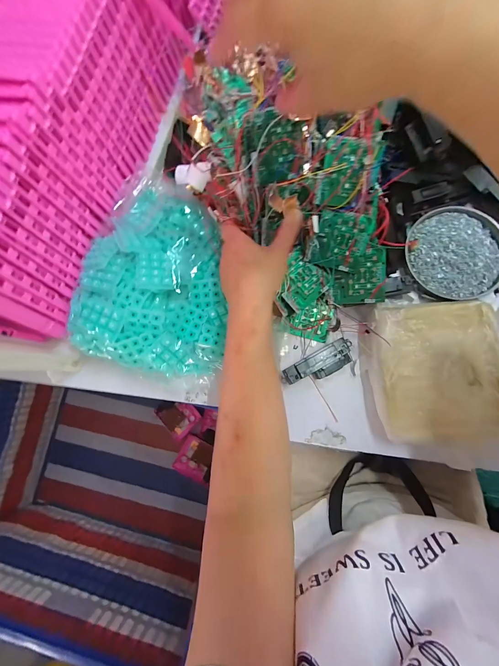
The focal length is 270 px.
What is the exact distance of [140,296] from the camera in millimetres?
376

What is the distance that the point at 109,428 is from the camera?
3.546 ft

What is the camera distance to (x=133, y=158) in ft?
1.40

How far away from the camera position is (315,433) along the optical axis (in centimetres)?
39.3

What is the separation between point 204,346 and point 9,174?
0.928 feet

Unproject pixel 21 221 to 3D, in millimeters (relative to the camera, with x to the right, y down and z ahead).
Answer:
(-259, -127, 312)

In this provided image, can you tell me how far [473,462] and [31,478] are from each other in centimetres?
138.7

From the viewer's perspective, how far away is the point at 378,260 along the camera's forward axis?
1.196ft

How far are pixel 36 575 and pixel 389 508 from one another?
39.57 inches

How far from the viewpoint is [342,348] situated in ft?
1.24

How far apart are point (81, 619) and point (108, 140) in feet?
3.53

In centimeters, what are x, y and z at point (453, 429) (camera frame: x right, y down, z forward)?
(25.4, 12.0, 34.1)

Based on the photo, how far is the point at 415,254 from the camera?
39.9cm

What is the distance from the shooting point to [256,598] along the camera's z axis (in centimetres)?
20.7

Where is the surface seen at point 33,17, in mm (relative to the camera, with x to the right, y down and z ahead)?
(-282, -411, 358)

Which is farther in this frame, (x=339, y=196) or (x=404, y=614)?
(x=339, y=196)

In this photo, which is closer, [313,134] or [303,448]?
[313,134]

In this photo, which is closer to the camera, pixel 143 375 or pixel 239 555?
pixel 239 555

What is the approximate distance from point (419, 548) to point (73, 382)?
19.17 inches

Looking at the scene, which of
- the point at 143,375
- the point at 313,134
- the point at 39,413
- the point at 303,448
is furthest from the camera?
the point at 39,413

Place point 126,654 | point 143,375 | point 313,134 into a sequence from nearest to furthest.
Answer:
point 313,134 < point 143,375 < point 126,654

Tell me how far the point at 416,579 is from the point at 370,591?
0.142ft

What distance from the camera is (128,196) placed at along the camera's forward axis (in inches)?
17.22
